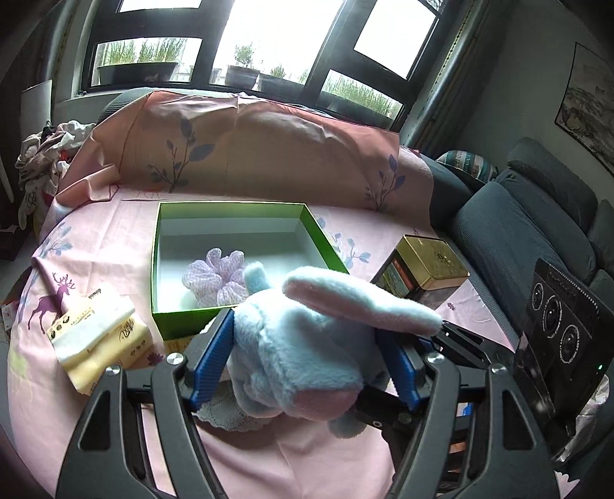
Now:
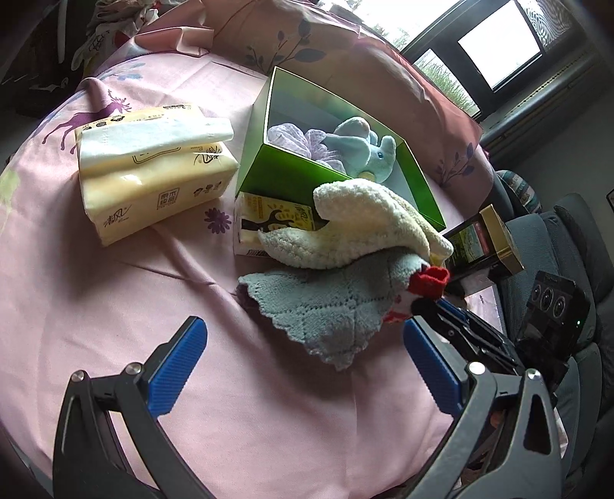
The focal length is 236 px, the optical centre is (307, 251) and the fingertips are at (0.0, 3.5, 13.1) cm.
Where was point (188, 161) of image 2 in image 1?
[116, 340]
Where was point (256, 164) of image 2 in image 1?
[159, 323]
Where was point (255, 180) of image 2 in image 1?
[167, 328]
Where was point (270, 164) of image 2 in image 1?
[167, 320]
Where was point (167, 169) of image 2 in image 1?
[107, 352]
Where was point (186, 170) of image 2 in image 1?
[117, 347]
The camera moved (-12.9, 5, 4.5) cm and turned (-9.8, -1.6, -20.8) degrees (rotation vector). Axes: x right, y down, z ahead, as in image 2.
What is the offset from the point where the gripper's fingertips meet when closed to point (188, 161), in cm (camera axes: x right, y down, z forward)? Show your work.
Same point in image 1: (116, 340)
Lens distortion: too large to triangulate
Estimated depth ≈ 14.1 cm
Right of the camera ≈ -8.3 cm
Down from the camera ≈ -6.2 cm
From the fingertips = (right, down, depth) - fingertips = (-8.3, -6.2, 14.1) - (0.0, 3.5, 13.1) = (-8.3, -9.7, 1.0) cm
Would the fingertips close on that exact spot? no
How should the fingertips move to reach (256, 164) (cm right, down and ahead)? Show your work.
Same point in image 1: (159, 323)
Lens distortion: too large to triangulate
Estimated depth ≈ 17.8 cm
Right of the camera ≈ -4.1 cm
Down from the camera ≈ -7.0 cm
From the fingertips = (right, down, depth) - fingertips = (-4.1, -7.0, 17.8) - (0.0, 3.5, 13.1) = (-4.1, -10.5, 4.7) cm
Would the fingertips close on that exact spot? no
